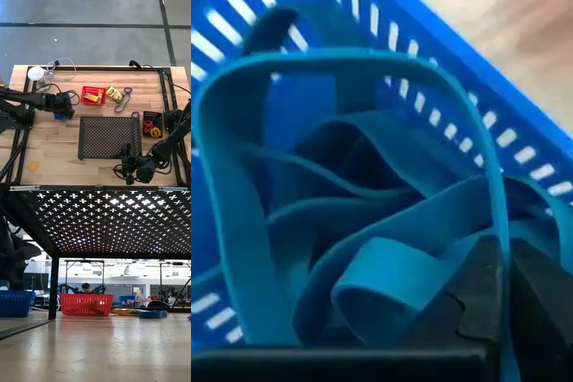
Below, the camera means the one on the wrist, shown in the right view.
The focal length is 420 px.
How far does the point at [564, 104] lie from the point of view of this shot? Use a full sentence.
Answer:
Seen from the camera, the point at [564, 104] lies at a depth of 15.2 centimetres.
is the point at [203, 331] further away than 6.7 centimetres from cam
(yes/no)
Answer:
Yes
How far does the camera sit from the point at [274, 250]? Use a full sentence.
Answer:
Measured from the camera, the point at [274, 250] is 12.3 centimetres away.
Which is the closer of the two, the point at [371, 237] or the point at [551, 7]? Use a full sentence.
Answer:
Depth-wise, of the point at [371, 237] and the point at [551, 7], the nearer is the point at [371, 237].
Which one is less deep in the scene, the point at [405, 149] or the point at [407, 251]? Use a full sentence.
Answer:
Between the point at [405, 149] and the point at [407, 251], the one more in the foreground is the point at [407, 251].
